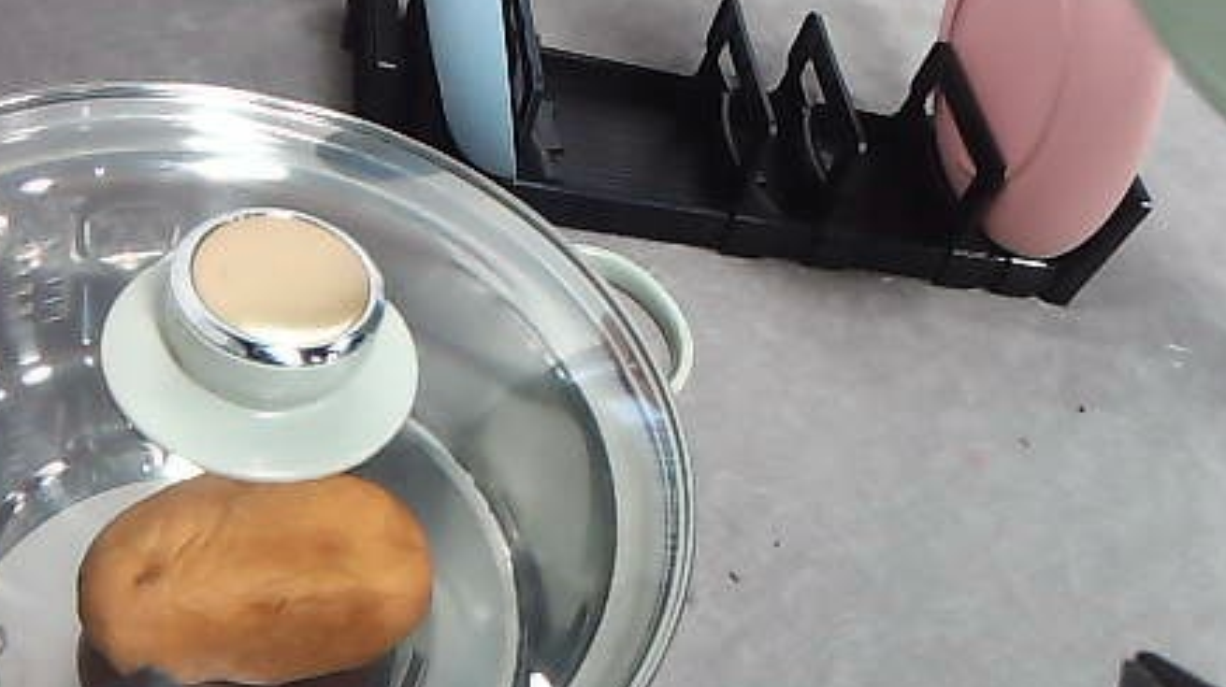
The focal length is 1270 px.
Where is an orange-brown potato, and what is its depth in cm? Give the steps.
Pixel: (259, 579)
Endpoints: (79, 580), (433, 580)
Span in the image = 433 - 79 = 354 px
Real span: about 9.4 cm
Depth = focal length * real span / span in the image = 1270 * 9.4 / 354 = 33.7 cm
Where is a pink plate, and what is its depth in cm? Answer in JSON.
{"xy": [1039, 65], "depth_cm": 61.2}
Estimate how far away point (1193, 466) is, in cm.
67.4
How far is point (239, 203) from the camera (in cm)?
38.9
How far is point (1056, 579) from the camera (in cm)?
58.6
